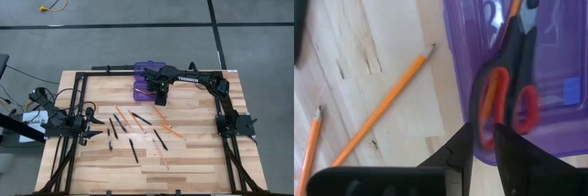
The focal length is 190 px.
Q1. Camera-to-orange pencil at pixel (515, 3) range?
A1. 145 mm

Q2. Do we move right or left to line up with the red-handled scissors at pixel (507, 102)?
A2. right

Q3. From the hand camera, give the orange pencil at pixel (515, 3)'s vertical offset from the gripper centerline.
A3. up: 75 mm

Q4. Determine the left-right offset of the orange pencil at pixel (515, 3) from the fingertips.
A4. right: 29 mm

